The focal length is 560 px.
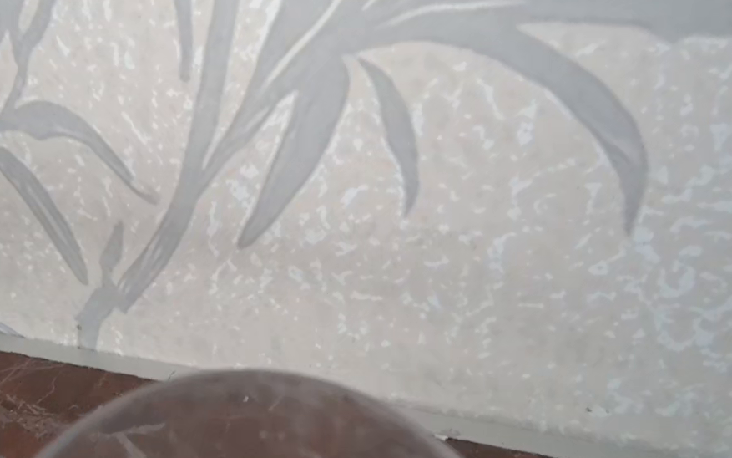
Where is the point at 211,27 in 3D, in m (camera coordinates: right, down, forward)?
(-0.097, -0.117, 0.334)

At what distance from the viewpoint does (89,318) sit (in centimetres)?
42.6

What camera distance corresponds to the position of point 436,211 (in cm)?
37.7

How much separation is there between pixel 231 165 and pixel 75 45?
0.13 meters

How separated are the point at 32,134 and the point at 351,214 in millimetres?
236

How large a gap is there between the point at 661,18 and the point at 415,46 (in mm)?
121

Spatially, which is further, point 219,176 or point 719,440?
point 719,440

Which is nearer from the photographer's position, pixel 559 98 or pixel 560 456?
pixel 559 98

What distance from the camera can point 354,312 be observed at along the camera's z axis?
1.346 ft

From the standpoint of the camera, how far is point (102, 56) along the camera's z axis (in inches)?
13.47

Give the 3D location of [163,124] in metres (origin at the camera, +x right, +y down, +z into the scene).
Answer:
(-0.139, -0.067, 0.360)

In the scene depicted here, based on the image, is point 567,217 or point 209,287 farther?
point 209,287

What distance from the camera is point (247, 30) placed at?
334 mm

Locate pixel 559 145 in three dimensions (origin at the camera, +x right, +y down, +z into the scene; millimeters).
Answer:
(105, -45, 358)

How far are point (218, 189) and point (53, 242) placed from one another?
0.484 ft

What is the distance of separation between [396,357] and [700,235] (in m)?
0.19

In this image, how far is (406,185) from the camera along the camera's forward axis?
37.1 centimetres

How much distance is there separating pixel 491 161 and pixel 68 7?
28.2 cm

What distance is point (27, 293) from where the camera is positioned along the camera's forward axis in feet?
1.38

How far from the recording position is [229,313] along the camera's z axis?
416mm

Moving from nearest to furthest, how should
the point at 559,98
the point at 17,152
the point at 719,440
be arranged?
the point at 559,98 < the point at 17,152 < the point at 719,440

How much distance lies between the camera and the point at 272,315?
1.358ft

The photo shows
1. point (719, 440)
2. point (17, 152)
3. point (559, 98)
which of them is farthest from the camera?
point (719, 440)
